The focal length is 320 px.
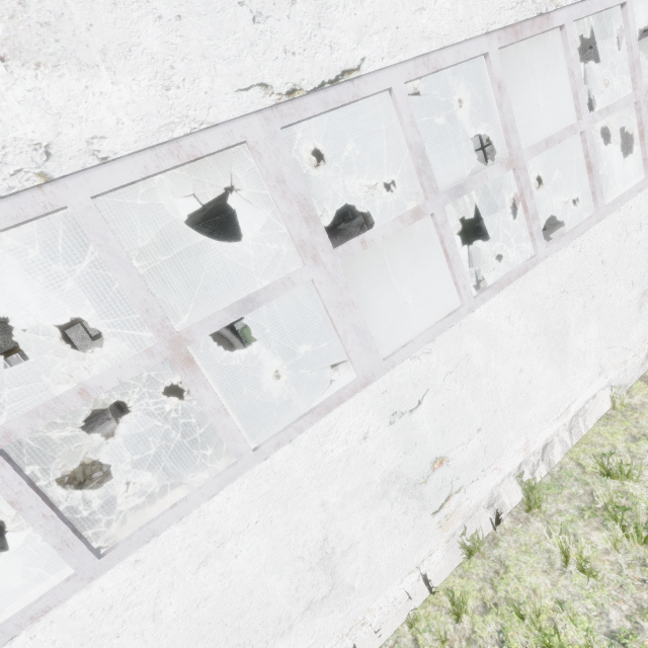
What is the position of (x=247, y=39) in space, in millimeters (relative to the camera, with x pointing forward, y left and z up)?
(2377, 561, 2084)

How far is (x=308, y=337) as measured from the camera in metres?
14.0

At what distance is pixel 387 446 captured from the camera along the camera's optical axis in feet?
10.8

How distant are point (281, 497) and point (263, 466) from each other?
367 mm

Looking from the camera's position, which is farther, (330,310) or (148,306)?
(330,310)

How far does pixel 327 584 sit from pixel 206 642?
1128mm

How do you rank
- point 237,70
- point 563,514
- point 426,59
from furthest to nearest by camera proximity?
point 563,514
point 426,59
point 237,70

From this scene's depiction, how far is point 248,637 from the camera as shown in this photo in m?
2.89

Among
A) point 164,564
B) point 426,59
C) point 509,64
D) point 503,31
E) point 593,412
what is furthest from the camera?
point 509,64

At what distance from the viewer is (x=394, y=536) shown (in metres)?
3.45

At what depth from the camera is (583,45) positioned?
13141 millimetres

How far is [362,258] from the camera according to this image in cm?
1032

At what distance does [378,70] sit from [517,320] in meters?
3.03

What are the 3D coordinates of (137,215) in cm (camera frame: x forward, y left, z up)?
(1096, 632, 368)

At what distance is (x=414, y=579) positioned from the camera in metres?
3.64

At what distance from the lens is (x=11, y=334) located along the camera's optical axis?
1571 centimetres

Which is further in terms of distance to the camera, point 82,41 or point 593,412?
point 593,412

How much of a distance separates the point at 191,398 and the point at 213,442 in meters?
1.69

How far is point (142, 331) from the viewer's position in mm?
8102

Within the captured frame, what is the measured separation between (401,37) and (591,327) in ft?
14.1

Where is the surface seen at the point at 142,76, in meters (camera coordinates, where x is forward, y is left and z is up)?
(2.15, 1.21, 1.64)

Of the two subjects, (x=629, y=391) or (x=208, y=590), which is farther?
(x=629, y=391)

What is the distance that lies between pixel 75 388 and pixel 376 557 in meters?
3.22
